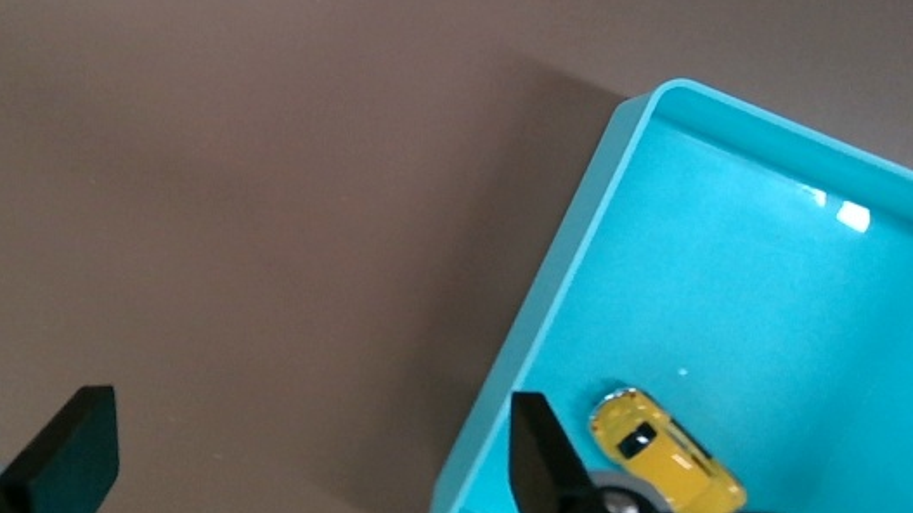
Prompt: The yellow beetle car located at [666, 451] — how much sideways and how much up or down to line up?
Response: Right: 0.196 meters and down: 0.142 meters.

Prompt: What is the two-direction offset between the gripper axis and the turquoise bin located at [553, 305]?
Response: Right: 0.107 meters and down: 0.031 meters.

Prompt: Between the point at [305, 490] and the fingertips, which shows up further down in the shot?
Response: The point at [305, 490].

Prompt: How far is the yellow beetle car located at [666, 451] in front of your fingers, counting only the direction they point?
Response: ~0.221 meters.

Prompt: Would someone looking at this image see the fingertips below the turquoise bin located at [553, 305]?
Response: Yes.

